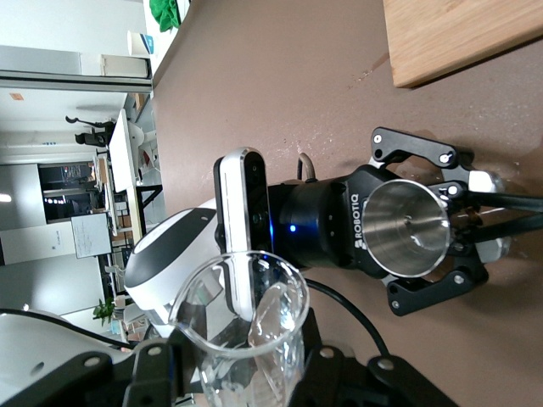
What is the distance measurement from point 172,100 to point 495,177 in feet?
3.093

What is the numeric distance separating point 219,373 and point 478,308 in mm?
218

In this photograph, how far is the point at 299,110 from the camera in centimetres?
42.2

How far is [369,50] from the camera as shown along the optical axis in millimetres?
310

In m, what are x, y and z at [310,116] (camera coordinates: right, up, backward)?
(0.045, 0.108, -0.402)

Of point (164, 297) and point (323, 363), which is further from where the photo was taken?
point (164, 297)

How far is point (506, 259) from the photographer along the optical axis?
9.00 inches

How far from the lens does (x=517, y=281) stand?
0.732ft

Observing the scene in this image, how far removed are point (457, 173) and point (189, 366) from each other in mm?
177

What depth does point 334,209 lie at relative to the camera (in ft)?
0.751

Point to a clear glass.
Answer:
(247, 318)

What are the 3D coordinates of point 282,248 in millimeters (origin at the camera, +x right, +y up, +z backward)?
(6, -33, -248)

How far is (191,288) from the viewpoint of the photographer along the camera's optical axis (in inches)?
5.61

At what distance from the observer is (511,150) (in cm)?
21.7

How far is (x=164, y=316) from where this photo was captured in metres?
0.287

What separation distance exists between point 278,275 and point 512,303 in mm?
186

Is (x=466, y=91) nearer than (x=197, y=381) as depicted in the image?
No

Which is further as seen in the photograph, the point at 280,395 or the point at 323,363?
the point at 280,395
